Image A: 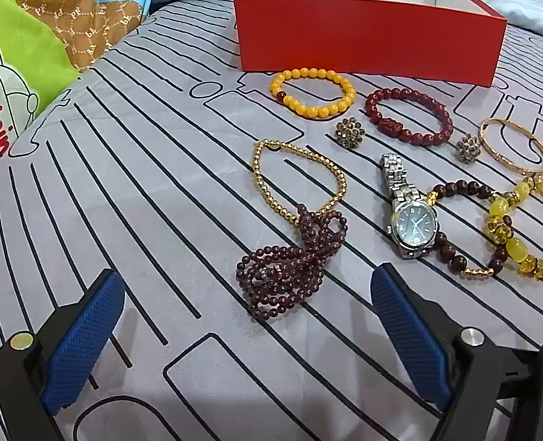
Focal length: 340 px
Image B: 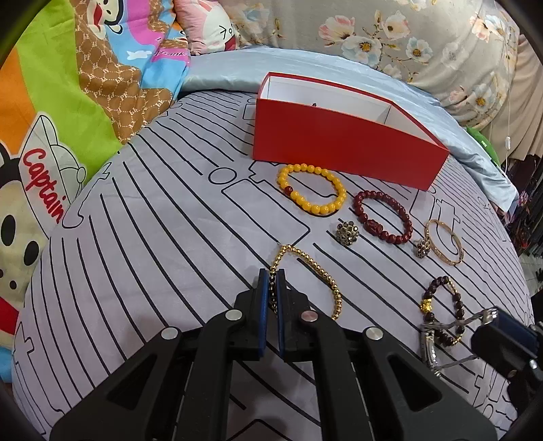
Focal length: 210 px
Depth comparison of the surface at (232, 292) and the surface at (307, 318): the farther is the surface at (232, 292).
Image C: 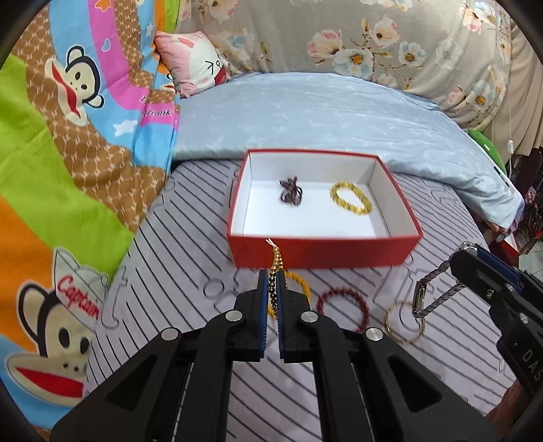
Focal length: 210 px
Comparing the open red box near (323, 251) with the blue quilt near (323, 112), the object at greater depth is the blue quilt.
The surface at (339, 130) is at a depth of 452mm.
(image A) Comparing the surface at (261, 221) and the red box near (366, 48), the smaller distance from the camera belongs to the surface at (261, 221).
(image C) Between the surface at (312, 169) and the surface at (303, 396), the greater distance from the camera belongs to the surface at (312, 169).
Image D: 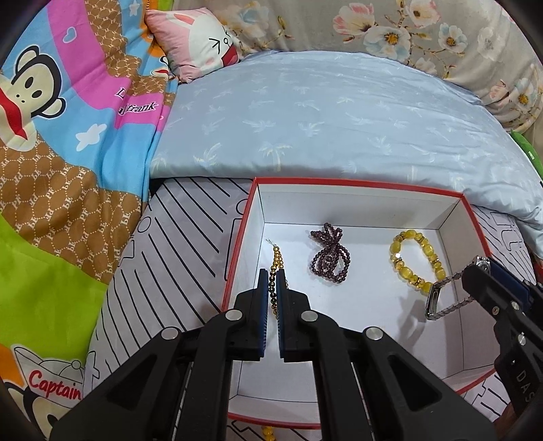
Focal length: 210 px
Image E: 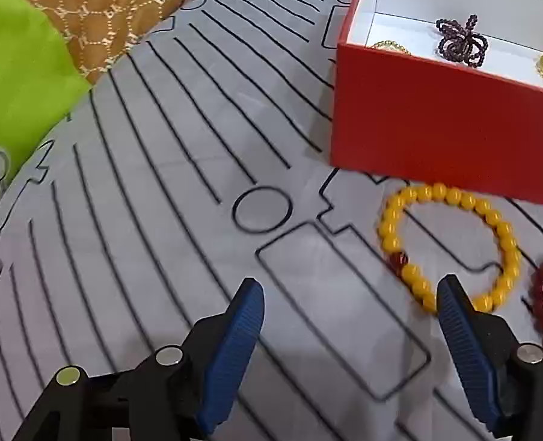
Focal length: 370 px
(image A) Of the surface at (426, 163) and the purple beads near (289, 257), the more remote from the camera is the surface at (426, 163).
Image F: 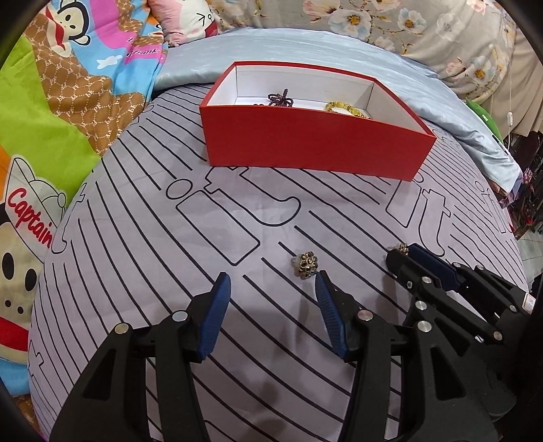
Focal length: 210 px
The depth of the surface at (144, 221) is 156mm.
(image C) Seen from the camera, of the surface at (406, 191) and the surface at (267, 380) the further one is the surface at (406, 191).
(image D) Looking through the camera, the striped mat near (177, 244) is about 217mm away.
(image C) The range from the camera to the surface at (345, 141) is 407mm.
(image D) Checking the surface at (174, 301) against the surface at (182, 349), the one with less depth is the surface at (182, 349).
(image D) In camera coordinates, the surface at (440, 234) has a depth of 195mm.
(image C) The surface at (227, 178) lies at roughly 373mm from the camera.
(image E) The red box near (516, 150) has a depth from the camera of 125mm.
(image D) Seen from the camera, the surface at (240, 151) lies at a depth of 256mm.
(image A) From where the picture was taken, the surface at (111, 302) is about 108mm away.
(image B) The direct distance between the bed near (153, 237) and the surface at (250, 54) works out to 829mm.
